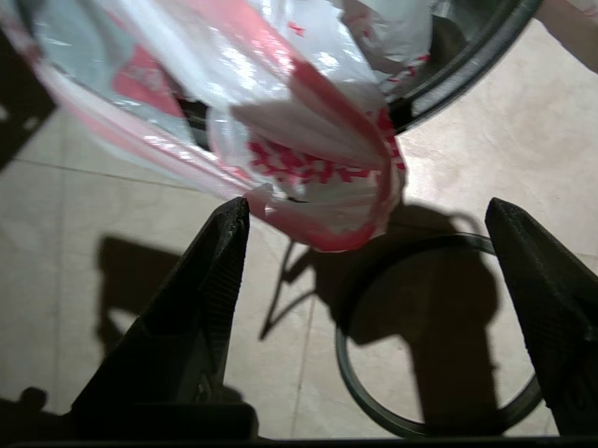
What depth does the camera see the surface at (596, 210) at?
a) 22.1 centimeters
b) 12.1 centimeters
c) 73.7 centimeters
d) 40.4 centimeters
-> d)
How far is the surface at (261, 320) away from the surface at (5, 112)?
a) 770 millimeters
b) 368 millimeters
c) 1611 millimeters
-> b)
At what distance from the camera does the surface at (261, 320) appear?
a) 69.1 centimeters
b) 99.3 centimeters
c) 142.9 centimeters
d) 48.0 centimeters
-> d)
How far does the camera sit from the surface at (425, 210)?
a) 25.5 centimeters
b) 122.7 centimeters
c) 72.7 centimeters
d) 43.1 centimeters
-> d)
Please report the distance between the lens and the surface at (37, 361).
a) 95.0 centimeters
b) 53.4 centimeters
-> b)
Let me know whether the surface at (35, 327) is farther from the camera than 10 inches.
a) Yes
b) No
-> a)
